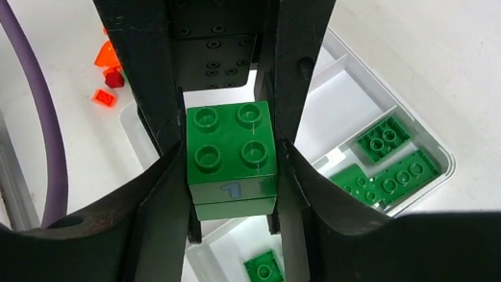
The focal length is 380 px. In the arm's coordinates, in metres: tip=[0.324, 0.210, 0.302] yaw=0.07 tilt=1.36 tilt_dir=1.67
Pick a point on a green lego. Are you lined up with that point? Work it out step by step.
Green lego: at (263, 269)
Where the gripper would land if lowered vertically: (235, 148)
Error right in the picture: about -0.018 m (measured in the arm's xy plane; from this camera angle, the point appears right of the landing spot)
Error up in the picture: about -0.027 m
Picture right, in the arm's axes = (cos(yaw), sin(yaw)) = (cos(0.07), sin(0.07)) = (0.998, 0.070)
Picture up, in the arm's axes = (-sin(yaw), cos(yaw)) = (-0.070, 0.998)
Move = error right * picture right + error up * picture up = -0.018 * (0.998, 0.070) + (-0.027) * (-0.070, 0.998) = (-0.016, -0.028) m
Target = tip + move = (0.324, 0.210) + (-0.016, -0.028) = (0.308, 0.182) m
Distance to move = sqrt((-0.016)^2 + (-0.028)^2) = 0.032 m
Lined up (within 0.02 m)? 0.032 >= 0.02, so no
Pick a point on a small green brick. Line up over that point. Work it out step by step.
Small green brick: at (416, 170)
Where the gripper would land if lowered vertically: (235, 148)
Error right in the picture: about 0.141 m
Error up in the picture: about 0.060 m (measured in the arm's xy plane; from this camera angle, the point appears below the landing spot)
Picture right, in the arm's axes = (cos(yaw), sin(yaw)) = (cos(0.07), sin(0.07)) = (0.998, 0.070)
Picture up, in the arm's axes = (-sin(yaw), cos(yaw)) = (-0.070, 0.998)
Move = error right * picture right + error up * picture up = 0.141 * (0.998, 0.070) + 0.060 * (-0.070, 0.998) = (0.137, 0.070) m
Target = tip + move = (0.324, 0.210) + (0.137, 0.070) = (0.461, 0.280) m
Distance to move = sqrt(0.137^2 + 0.070^2) = 0.154 m
Already lined up (within 0.02 m)? 0.154 >= 0.02, so no
